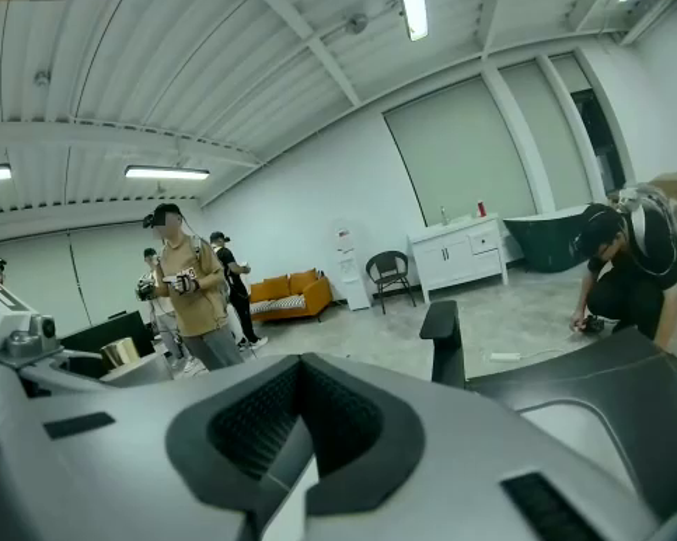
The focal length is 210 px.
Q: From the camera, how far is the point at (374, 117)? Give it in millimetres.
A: Approx. 2609 millimetres.
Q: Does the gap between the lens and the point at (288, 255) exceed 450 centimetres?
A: Nope.
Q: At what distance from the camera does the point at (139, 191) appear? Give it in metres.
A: Approx. 2.447 metres.
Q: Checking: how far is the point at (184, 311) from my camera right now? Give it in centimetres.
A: Approx. 106.6 centimetres.
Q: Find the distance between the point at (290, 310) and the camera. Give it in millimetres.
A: Approx. 2987 millimetres.
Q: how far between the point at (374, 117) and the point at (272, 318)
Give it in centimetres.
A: Approx. 341.9 centimetres.
